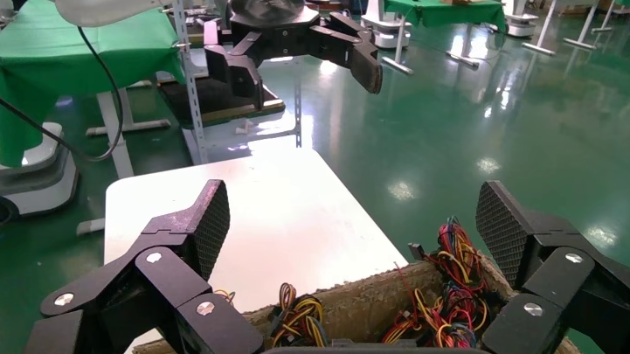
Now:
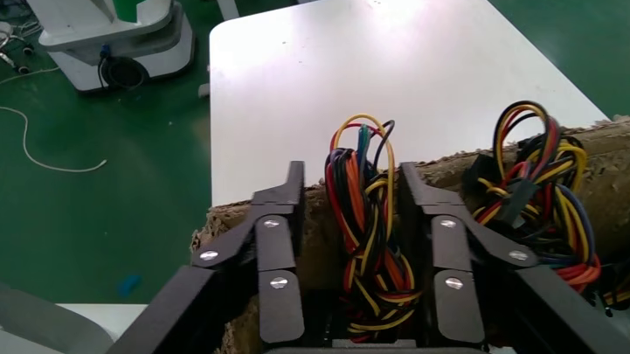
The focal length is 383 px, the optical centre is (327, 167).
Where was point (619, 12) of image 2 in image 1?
[440, 163]
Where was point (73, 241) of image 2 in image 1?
out of view
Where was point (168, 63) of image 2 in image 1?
[44, 200]
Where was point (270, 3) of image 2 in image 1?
[160, 145]
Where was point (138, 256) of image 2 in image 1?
out of view
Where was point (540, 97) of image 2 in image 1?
[362, 245]
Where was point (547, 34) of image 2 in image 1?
[393, 178]
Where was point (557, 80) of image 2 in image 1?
[373, 232]
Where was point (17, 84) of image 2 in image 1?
out of view
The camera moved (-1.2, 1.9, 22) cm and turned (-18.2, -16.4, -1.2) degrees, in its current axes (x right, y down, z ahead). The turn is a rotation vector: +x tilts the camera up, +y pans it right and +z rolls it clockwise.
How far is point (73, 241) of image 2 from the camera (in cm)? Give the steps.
Same point in image 1: out of view, so can't triangulate
Depth ≈ 139.8 cm
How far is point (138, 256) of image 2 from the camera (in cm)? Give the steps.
Same point in image 1: out of view, so can't triangulate
Depth ≈ 131.0 cm
